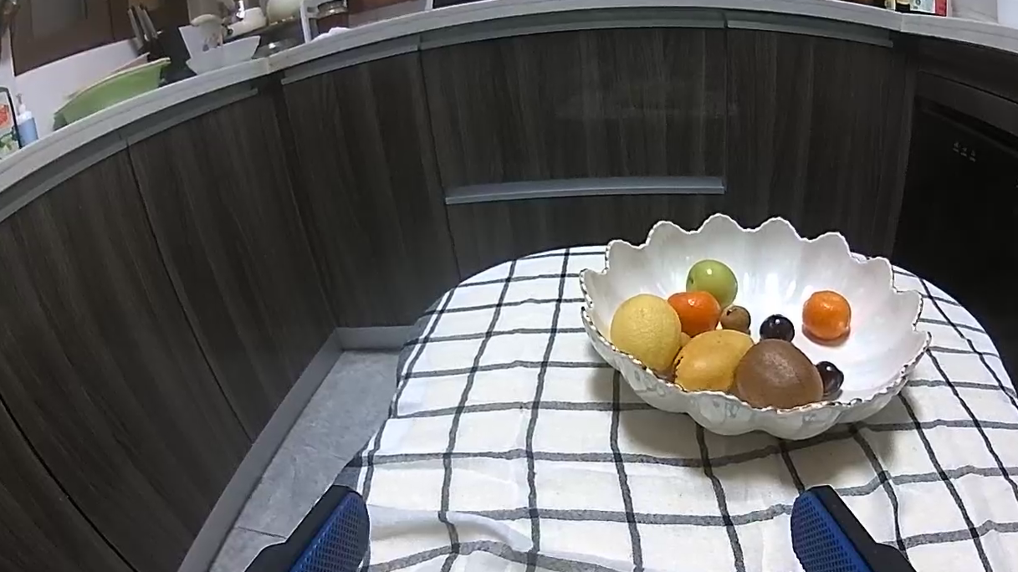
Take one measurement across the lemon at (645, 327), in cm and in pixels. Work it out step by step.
Real size ≈ 5.3 cm
Endpoints: (615, 312), (679, 345)
Size in pixels = √((679 - 615)² + (345 - 312)²) = 72 px
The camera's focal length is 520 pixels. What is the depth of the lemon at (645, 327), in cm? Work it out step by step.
Distance from the camera = focal length · real size / size in pixels = 520 · 5.3 / 72 = 38.3 cm
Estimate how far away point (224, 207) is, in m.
0.821
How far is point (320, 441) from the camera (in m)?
1.056
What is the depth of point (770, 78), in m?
0.850
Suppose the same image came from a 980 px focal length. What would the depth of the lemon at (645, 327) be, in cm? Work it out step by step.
Distance from the camera = focal length · real size / size in pixels = 980 · 5.3 / 72 = 72.1 cm
